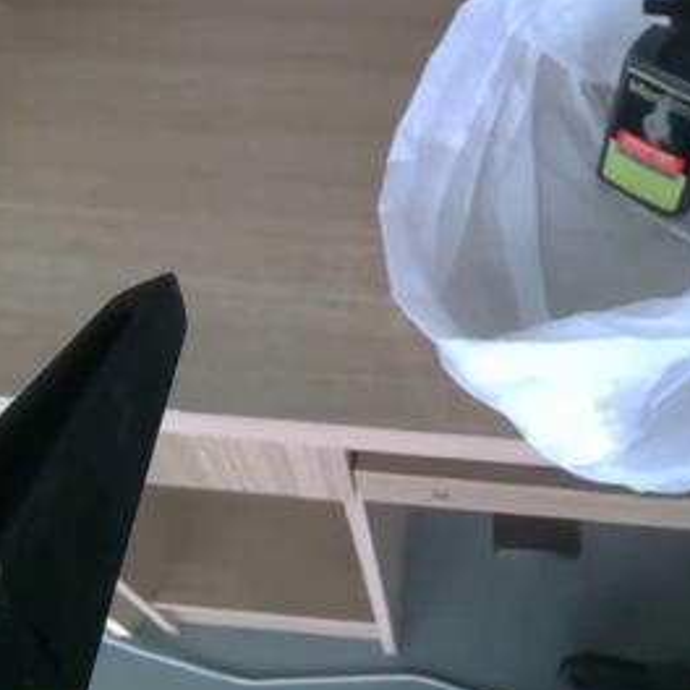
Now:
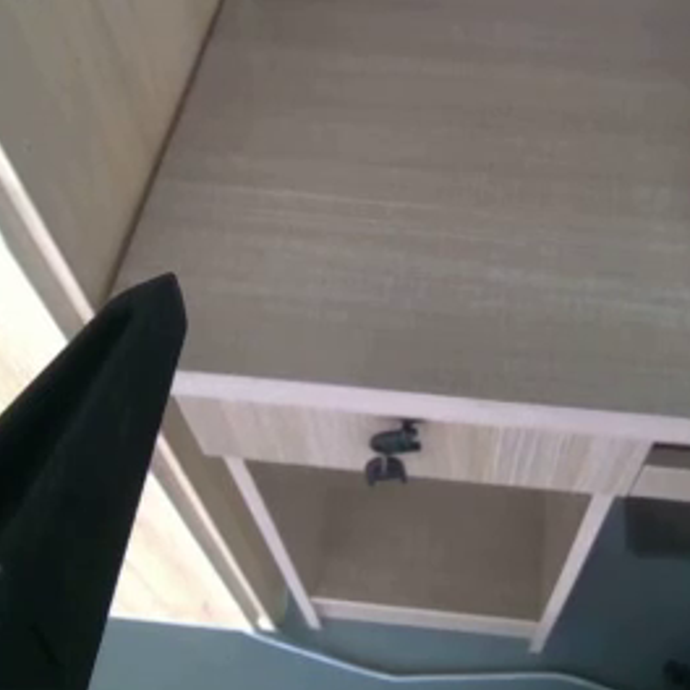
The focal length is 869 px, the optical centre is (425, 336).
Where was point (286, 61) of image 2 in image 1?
[15, 70]
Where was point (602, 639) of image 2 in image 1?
[467, 640]
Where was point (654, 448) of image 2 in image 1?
[351, 455]
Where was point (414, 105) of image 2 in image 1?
[134, 112]
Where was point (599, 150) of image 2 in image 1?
[310, 153]
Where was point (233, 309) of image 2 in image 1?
out of view
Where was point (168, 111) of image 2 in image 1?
out of view
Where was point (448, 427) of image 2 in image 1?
hidden
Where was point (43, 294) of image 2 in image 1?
out of view
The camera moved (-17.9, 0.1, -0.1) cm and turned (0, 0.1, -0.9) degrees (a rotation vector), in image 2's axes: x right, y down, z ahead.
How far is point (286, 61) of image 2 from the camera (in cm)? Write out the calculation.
In image 1: (15, 70)
Lens distortion: small
Without the rotation = (15, 70) rotated by (0, -0.1, 0.9) degrees = (17, 63)
Shift in x = 17 − 286 = -269 px
Pixels from centre = 17 − 425 = -408 px
Depth = (focal length × move right − pixels from centre × move ahead) ÷ shift = (869 × (-17.9) − (-408) × (-0.1)) ÷ (-269) = (-15555.1 − 40.8) ÷ (-269) = -15595.9 ÷ (-269) = 58.0 cm
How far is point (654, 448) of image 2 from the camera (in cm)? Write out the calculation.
In image 1: (351, 455)
Lens distortion: small
Without the rotation = (351, 455) rotated by (0, -0.1, 0.9) degrees = (348, 454)
Shift in x = 348 − 654 = -306 px
Pixels from centre = 348 − 425 = -77 px
Depth = (focal length × move right − pixels from centre × move ahead) ÷ shift = (869 × (-17.9) − (-77) × (-0.1)) ÷ (-306) = (-15555.1 − 7.7) ÷ (-306) = -15562.8 ÷ (-306) = 50.9 cm
